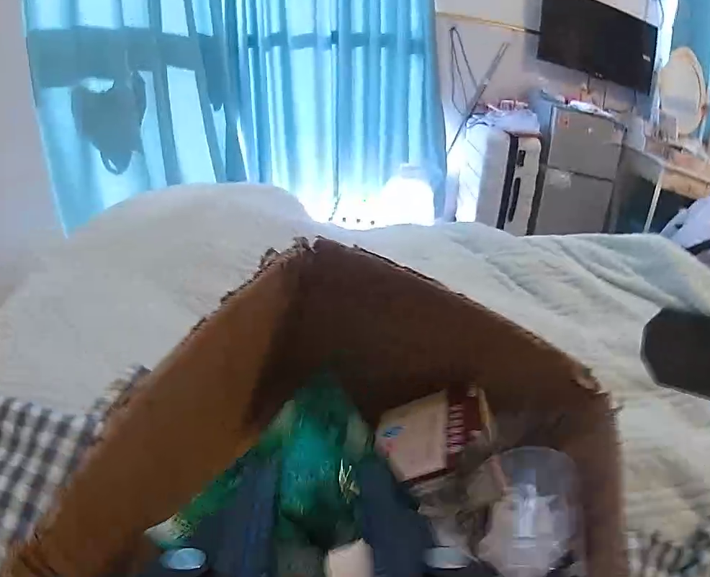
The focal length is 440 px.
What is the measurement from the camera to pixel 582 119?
174.1 centimetres

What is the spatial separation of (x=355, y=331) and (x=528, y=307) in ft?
1.231

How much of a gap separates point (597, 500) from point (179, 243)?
1.710 ft

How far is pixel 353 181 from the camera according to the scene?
7.753 feet

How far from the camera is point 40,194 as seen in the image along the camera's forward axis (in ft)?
1.937

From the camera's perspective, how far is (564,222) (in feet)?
6.521

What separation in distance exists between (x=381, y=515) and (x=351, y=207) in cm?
225.9

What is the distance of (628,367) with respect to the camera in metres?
0.479

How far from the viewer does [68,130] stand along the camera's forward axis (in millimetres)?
759

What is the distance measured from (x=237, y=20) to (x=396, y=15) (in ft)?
2.496

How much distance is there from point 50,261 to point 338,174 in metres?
1.989

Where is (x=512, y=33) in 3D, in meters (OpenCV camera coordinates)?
(0.805, -1.308, 1.868)

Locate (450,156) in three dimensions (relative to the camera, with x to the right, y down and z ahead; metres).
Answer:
(0.496, -0.690, 2.194)

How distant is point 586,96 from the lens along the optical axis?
197.2 centimetres

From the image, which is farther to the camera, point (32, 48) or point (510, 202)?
point (510, 202)

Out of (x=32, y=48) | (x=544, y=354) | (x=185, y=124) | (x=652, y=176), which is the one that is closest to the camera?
(x=544, y=354)

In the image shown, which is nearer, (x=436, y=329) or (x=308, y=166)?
(x=436, y=329)

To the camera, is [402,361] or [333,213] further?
[333,213]

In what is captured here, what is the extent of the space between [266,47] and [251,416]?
219.3 centimetres

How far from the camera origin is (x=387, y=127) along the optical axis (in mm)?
2193

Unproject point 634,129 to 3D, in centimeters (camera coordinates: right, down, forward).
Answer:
(150.7, -91.6, 193.6)

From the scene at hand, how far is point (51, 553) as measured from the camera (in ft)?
0.332

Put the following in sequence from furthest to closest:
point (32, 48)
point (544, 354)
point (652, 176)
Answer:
point (652, 176)
point (32, 48)
point (544, 354)
